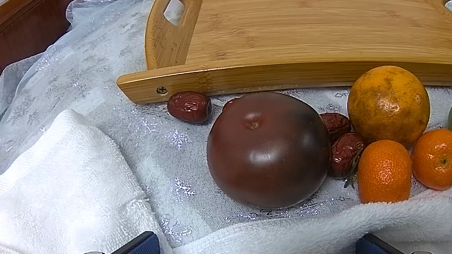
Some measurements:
- ok so the fruits seen at 382,134 and the empty tray seen at 322,26, which one is further away from the camera in this shot
Format: JSON
- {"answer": "empty tray"}
- Does the dark fruit seen at 268,150 measure less than 10 centimetres from side to side? Format: JSON
- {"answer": true}
- Depth estimate for the dark fruit seen at 268,150, please. Answer in cm. Format: JSON
- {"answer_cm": 13.8}
